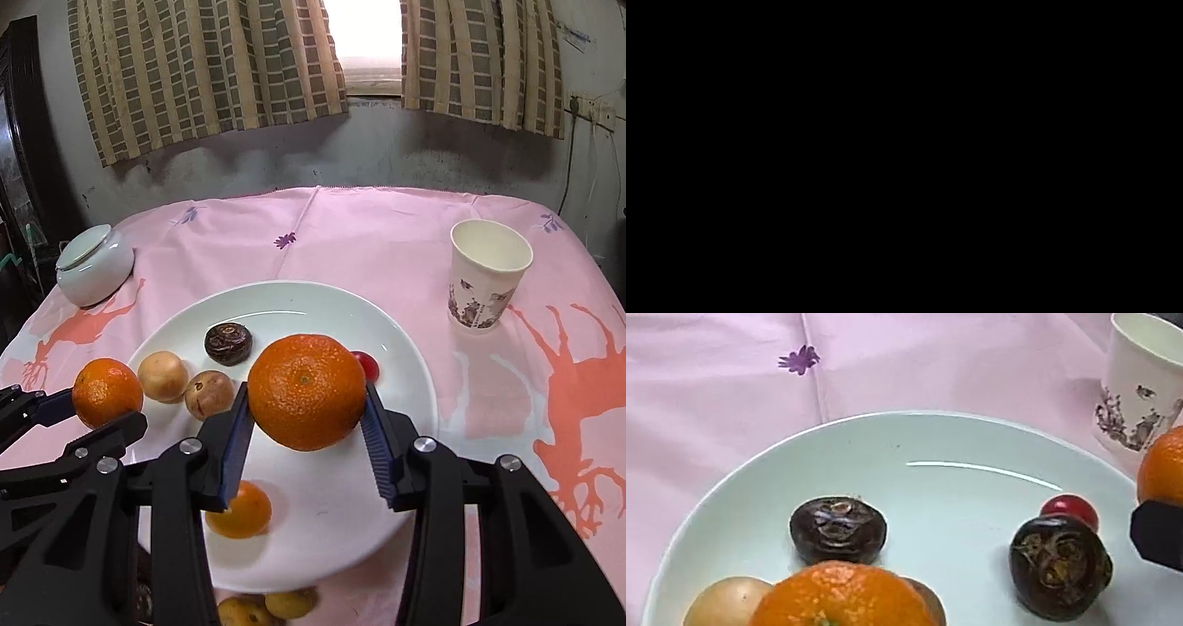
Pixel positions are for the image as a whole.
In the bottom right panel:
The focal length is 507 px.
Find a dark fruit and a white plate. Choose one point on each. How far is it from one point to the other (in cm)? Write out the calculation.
Dark fruit: at (839, 529), depth: about 21.7 cm
White plate: at (1004, 458), depth: about 26.4 cm
Gap across the image: about 9.8 cm
Depth gap = 26.4 - 21.7 = 4.7 cm
Straight-line distance = sqrt(gap across the image^2 + depth gap^2) = sqrt(9.8^2 + 4.7^2) = 10.9 cm
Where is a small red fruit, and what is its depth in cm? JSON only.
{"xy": [1071, 509], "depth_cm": 22.5}
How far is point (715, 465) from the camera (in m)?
0.279
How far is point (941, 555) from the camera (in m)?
0.236
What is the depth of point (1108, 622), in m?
0.211
